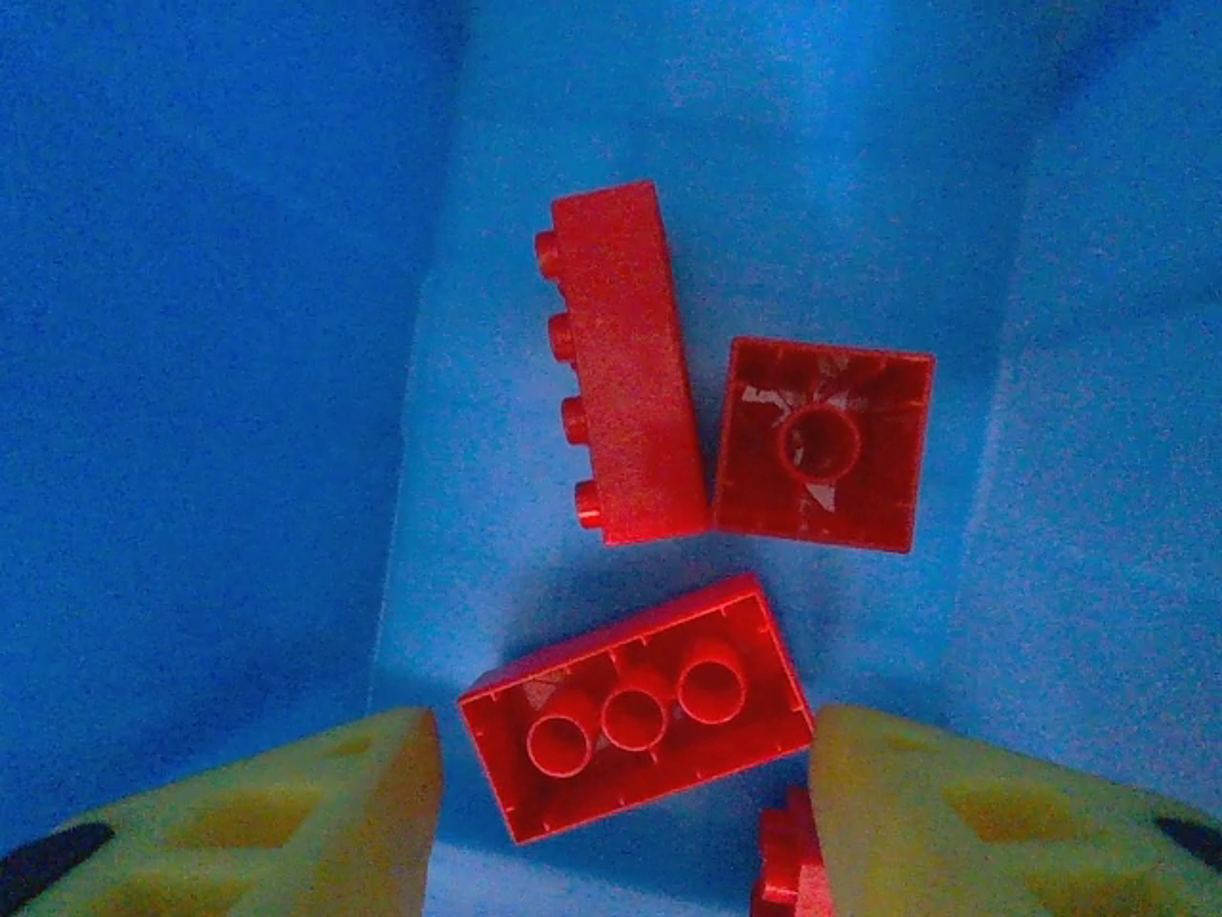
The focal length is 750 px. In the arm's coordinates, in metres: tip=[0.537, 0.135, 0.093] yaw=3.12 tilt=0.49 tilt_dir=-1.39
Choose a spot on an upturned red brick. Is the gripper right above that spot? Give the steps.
Upturned red brick: at (642, 707)
Spot straight below the gripper: (654, 648)
Error right in the image ≈ -0.003 m
Error up in the image ≈ -0.012 m
Image right, in the arm's axes = (cos(yaw), sin(yaw)) = (cos(3.12), sin(3.12)) = (-1.000, 0.022)
Image up, in the arm's axes = (-sin(yaw), cos(yaw)) = (-0.022, -1.000)
Move = error right × image right + error up × image up = -0.003 × (-1.000, 0.022) + (-0.012) × (-0.022, -1.000) = (0.003, 0.012) m
Goal = tip + move = (0.537, 0.135) + (0.003, 0.012) = (0.540, 0.147) m
Distance to move = √(0.003² + 0.012²) = 0.012 m
Lined up (within 0.02 m)? 0.012 < 0.02, so yes
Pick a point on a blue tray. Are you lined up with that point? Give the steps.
Blue tray: at (191, 384)
Spot straight below the gripper: (654, 648)
Error right in the image ≈ -0.059 m
Error up in the image ≈ 0.047 m
Image right, in the arm's axes = (cos(yaw), sin(yaw)) = (cos(3.12), sin(3.12)) = (-1.000, 0.022)
Image up, in the arm's axes = (-sin(yaw), cos(yaw)) = (-0.022, -1.000)
Move = error right × image right + error up × image up = -0.059 × (-1.000, 0.022) + 0.047 × (-0.022, -1.000) = (0.058, -0.048) m
Goal = tip + move = (0.537, 0.135) + (0.058, -0.048) = (0.595, 0.087) m
Distance to move = √(0.058² + (-0.048)²) = 0.075 m
Lined up (within 0.02 m)? 0.075 ≥ 0.02, so no
